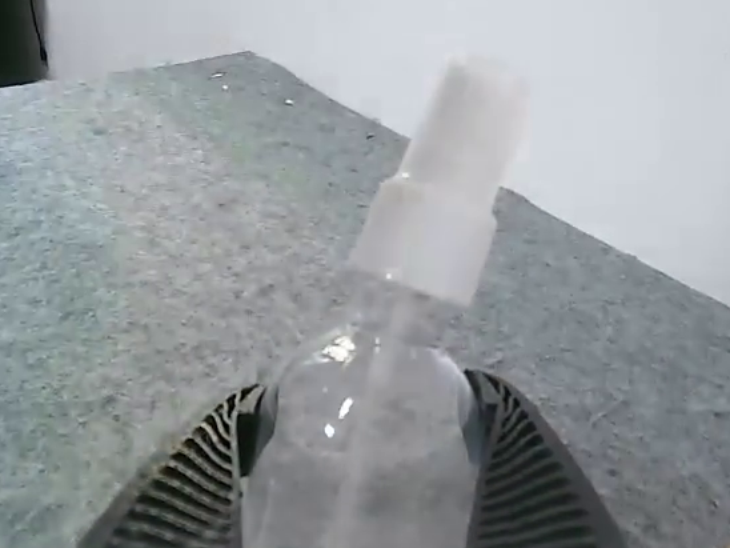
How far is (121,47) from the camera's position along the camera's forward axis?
731 mm

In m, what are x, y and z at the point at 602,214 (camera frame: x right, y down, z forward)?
(0.188, -0.047, 0.467)

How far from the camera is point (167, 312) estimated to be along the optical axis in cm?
31.5

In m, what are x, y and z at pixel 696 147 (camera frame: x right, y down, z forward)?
(0.231, -0.088, 0.410)

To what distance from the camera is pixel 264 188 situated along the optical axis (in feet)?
1.359

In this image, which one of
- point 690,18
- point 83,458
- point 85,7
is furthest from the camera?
point 85,7

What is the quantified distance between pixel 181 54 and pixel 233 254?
404 mm

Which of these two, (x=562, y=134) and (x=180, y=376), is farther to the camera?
(x=562, y=134)

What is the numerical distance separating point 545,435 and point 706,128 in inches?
15.11

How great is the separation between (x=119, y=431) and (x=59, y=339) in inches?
2.58

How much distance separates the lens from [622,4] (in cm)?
39.7

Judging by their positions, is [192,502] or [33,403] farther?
[33,403]

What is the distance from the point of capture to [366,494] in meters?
0.116

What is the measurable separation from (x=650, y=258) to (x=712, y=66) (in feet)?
0.471

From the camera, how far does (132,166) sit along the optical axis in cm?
41.7

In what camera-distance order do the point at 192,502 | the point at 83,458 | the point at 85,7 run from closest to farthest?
1. the point at 192,502
2. the point at 83,458
3. the point at 85,7

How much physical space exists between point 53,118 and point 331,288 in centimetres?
26.7

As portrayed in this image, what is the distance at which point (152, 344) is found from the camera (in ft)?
0.978

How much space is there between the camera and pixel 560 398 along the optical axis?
1.029 feet

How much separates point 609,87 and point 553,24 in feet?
0.201

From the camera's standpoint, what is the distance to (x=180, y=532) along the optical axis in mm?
84

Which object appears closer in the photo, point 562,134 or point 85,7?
point 562,134

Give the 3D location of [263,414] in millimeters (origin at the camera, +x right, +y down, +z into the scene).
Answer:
(-20, 27, 118)
